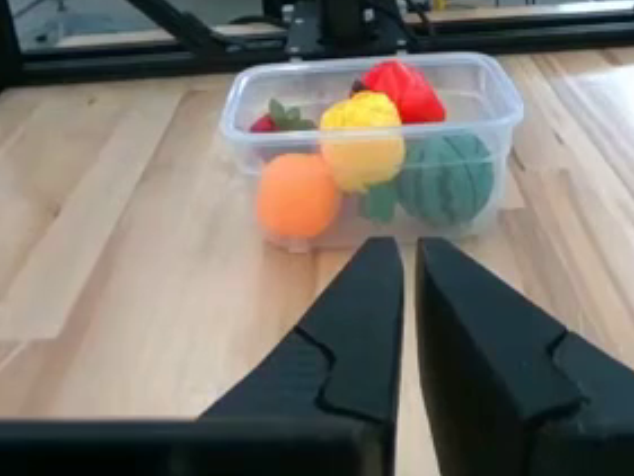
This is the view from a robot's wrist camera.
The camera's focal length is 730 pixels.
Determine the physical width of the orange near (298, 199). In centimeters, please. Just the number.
4.7

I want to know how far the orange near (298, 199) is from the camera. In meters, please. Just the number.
0.420

